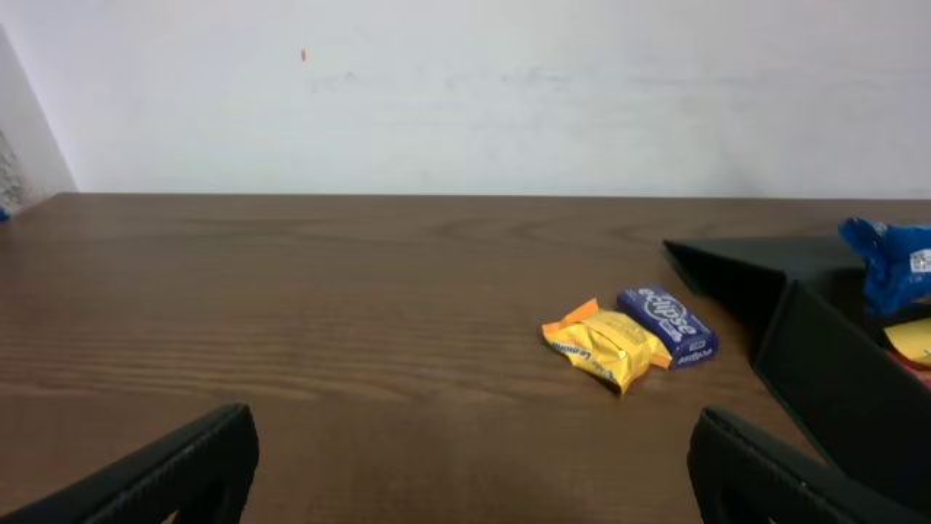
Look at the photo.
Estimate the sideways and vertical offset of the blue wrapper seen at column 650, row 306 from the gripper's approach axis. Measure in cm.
You'd move 14.2 cm right and 12.0 cm down.
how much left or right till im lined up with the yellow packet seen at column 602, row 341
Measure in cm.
Close to 9.4 cm right.
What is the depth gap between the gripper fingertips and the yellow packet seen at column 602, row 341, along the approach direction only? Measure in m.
I'd say 0.203 m.
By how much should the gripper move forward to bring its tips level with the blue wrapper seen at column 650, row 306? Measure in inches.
9.6 in in the pointing direction.
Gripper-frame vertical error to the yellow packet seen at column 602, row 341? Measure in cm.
Move 12.3 cm down.
